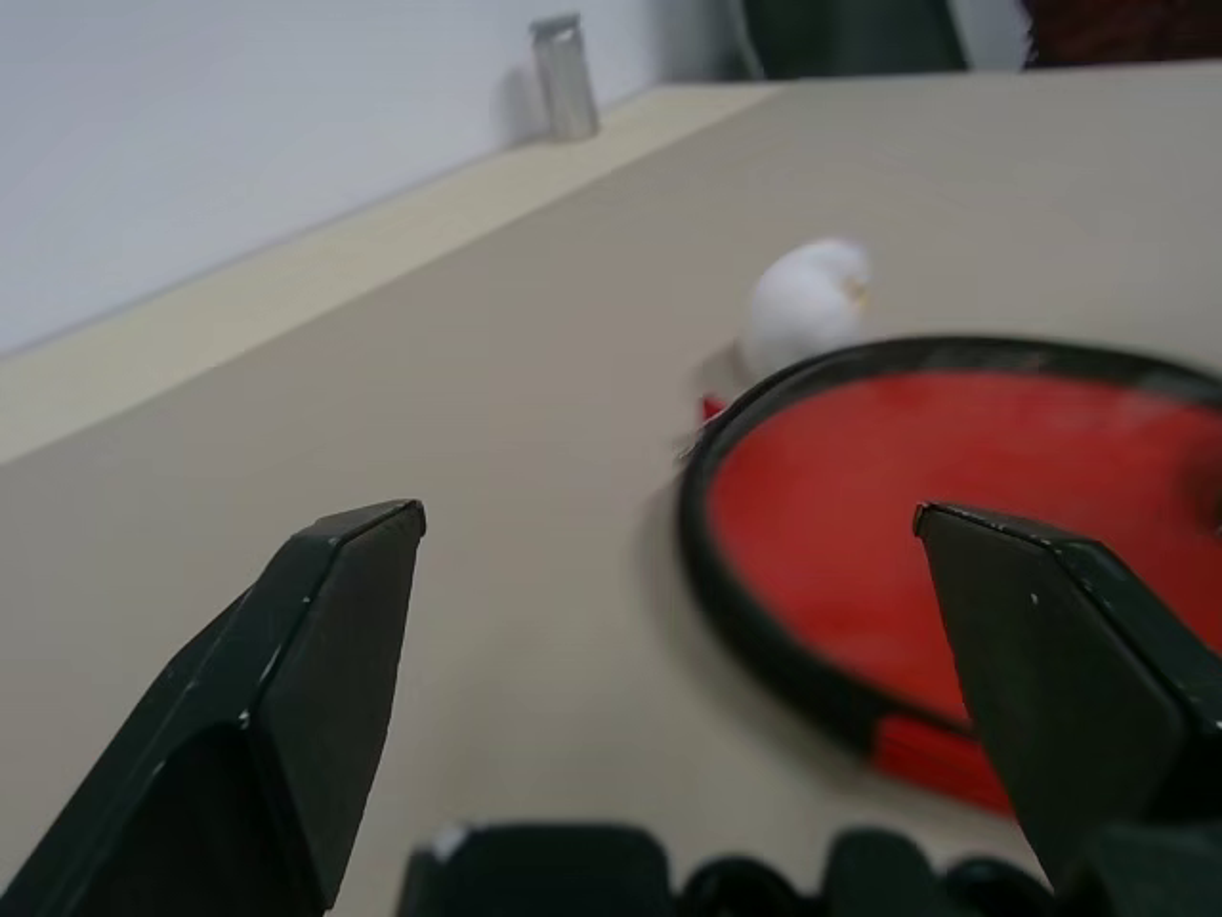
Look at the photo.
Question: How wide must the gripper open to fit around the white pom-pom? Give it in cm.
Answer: ~5.1 cm

